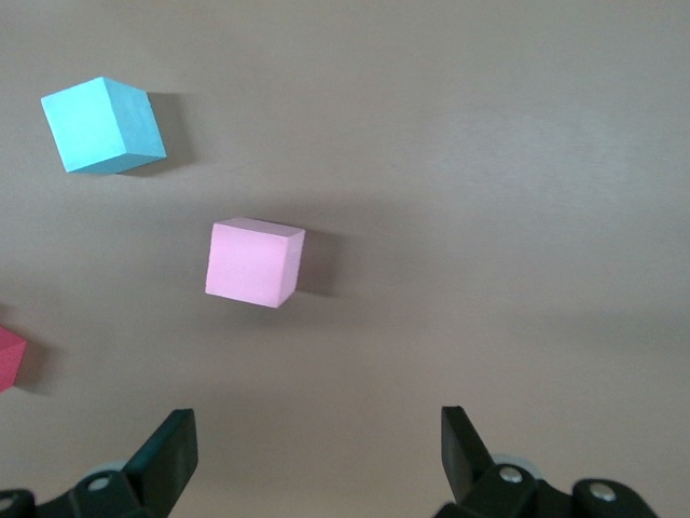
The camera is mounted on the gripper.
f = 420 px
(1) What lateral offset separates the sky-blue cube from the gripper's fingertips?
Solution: 180 millimeters to the left
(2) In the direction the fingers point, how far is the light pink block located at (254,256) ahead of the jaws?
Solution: about 171 millimeters
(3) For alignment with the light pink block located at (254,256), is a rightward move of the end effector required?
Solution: no
